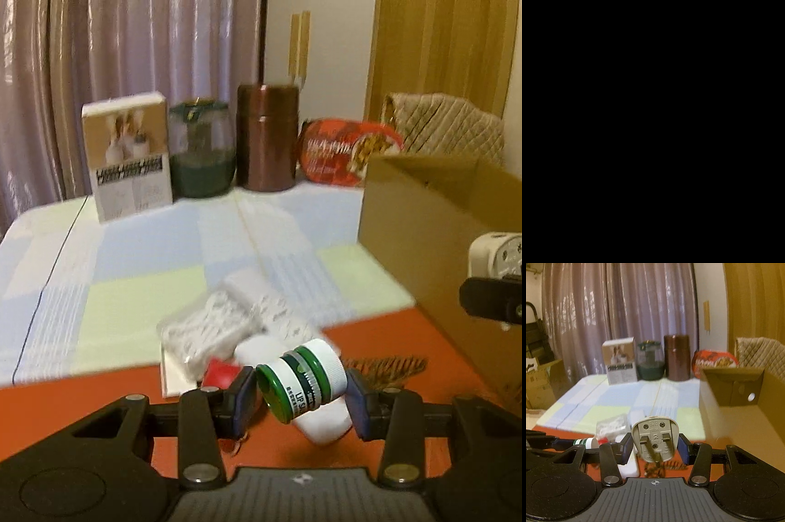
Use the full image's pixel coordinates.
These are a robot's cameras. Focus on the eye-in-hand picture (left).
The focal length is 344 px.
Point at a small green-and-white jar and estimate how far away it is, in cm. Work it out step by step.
Position in the image: (302, 385)
Edges: (264, 398), (341, 361)
Span in the image = √((341 − 264)² + (398 − 361)²) = 85 px
Physical span ≈ 3.4 cm
Depth = focal length × physical span ÷ span in the image = 344 × 3.4 ÷ 85 = 13.8 cm
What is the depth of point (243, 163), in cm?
55.5
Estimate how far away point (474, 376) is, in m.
0.291
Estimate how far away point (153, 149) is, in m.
0.447
